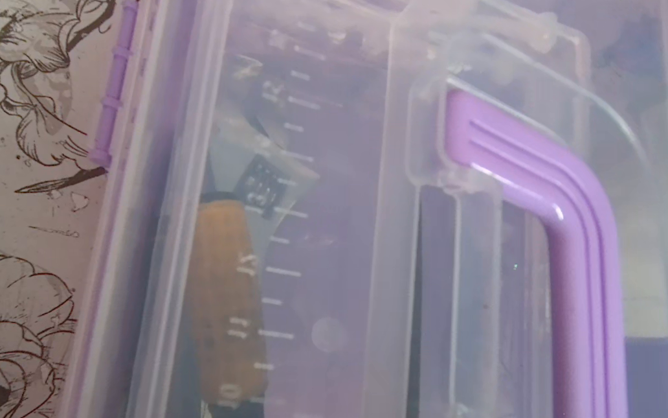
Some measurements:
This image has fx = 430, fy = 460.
Query: How far away from the viewer does the surface at (x=6, y=113) sit?
A: 382 millimetres B: 256 millimetres C: 172 millimetres D: 115 millimetres
Result: C: 172 millimetres
Query: The surface at (x=85, y=312) from the lilac handle located at (x=573, y=270), distance?
A: 67 millimetres B: 170 millimetres C: 107 millimetres
Result: B: 170 millimetres
Query: Depth check: is the surface at (x=140, y=0) in front of the surface at (x=545, y=161) from the camera's point of view?
A: Yes B: No
Result: B: No
Query: What distance separates the surface at (x=106, y=195) from the surface at (x=23, y=229)?
A: 18 millimetres B: 35 millimetres C: 10 millimetres D: 65 millimetres
Result: B: 35 millimetres
